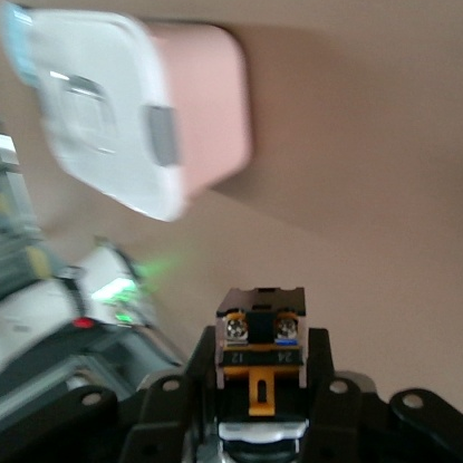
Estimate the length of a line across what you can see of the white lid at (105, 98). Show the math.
Actual span: about 24.0 cm
Edge pixels: (88, 11), (127, 205)
Span in the image = sqrt((127 - 88)^2 + (205 - 11)^2) = 198 px
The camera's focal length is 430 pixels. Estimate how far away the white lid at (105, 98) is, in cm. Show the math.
Depth = focal length * actual span / span in the image = 430 * 24.0 / 198 = 52.1 cm
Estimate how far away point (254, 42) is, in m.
0.54
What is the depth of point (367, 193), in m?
0.51
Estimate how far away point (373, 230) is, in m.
0.52
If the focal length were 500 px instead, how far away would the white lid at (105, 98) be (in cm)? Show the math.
Depth = focal length * actual span / span in the image = 500 * 24.0 / 198 = 60.6 cm
